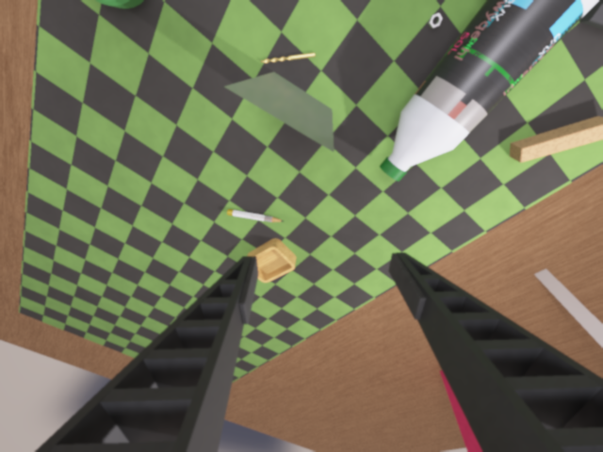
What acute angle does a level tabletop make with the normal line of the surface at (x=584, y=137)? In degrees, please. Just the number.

90

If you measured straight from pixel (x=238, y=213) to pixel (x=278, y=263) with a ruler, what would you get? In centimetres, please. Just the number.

12.1

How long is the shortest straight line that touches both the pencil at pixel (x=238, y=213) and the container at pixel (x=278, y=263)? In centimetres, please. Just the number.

3.8

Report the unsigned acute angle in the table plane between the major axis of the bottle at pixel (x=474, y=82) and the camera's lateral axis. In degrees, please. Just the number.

60

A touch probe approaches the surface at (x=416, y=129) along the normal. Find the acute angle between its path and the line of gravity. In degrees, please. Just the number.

46

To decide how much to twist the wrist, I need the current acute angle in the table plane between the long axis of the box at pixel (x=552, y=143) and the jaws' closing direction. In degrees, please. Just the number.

22

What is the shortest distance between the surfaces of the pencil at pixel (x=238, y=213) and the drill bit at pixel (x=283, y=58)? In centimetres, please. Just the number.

20.1

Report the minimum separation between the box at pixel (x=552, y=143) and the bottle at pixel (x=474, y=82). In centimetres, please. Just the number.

7.6

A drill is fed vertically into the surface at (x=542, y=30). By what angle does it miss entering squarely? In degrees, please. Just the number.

6

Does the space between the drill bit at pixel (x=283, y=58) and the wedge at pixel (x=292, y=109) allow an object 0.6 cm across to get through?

Yes.

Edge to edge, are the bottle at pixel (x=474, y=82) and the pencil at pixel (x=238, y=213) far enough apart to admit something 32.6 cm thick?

No.

